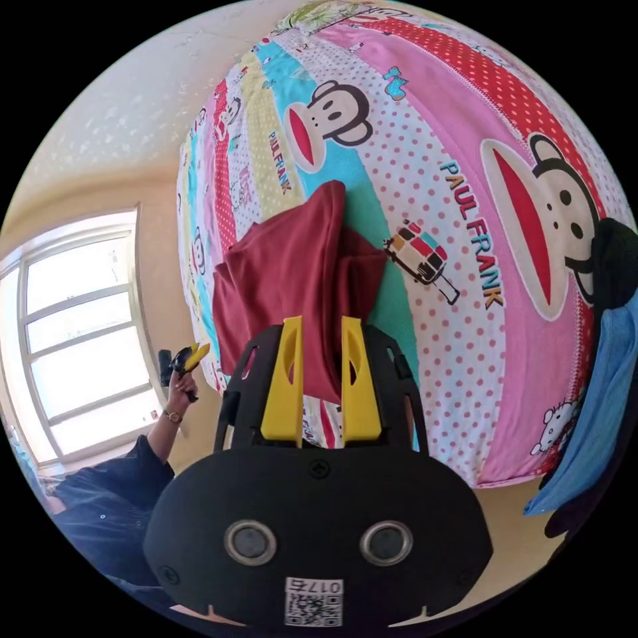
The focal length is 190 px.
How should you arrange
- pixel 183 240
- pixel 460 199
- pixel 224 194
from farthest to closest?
pixel 183 240
pixel 224 194
pixel 460 199

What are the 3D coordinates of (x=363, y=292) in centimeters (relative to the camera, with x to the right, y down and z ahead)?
(6.4, -4.7, 25.0)

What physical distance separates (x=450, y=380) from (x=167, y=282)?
182.1cm

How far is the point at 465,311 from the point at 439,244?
0.296ft

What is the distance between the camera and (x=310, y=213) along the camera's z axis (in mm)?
251

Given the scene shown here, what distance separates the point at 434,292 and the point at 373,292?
84mm

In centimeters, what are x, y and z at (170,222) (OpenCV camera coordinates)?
(-131.4, -91.8, 119.3)

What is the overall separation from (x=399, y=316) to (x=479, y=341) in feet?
0.38

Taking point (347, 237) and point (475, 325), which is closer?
point (475, 325)

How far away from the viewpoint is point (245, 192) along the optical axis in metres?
0.40

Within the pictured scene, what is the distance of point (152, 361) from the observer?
1166mm

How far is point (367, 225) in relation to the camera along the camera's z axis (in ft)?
0.80

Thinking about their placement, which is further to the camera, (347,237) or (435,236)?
(347,237)

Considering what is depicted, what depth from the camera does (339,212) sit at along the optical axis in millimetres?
229

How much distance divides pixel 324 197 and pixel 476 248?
218 mm

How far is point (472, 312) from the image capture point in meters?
0.18

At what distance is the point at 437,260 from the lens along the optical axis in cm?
19.9

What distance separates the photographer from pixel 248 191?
388mm

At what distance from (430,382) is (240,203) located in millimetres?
588

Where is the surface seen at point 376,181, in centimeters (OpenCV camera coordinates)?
(8.6, -21.1, 21.5)

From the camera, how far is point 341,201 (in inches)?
8.99

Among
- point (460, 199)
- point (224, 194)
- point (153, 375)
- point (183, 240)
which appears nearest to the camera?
point (460, 199)

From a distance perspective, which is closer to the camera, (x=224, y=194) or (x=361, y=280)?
(x=361, y=280)
